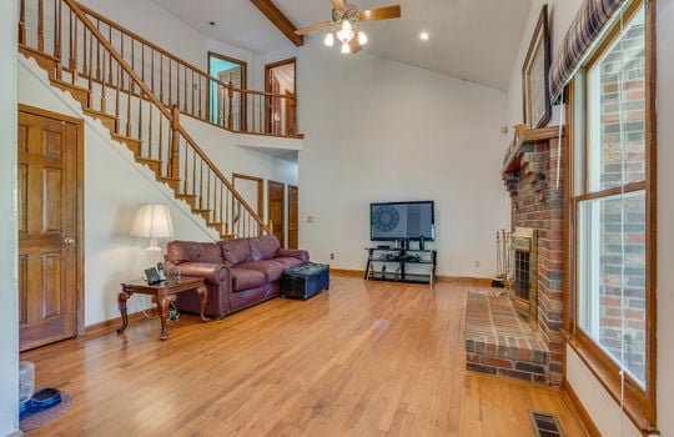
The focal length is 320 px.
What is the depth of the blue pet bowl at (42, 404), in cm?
191.6
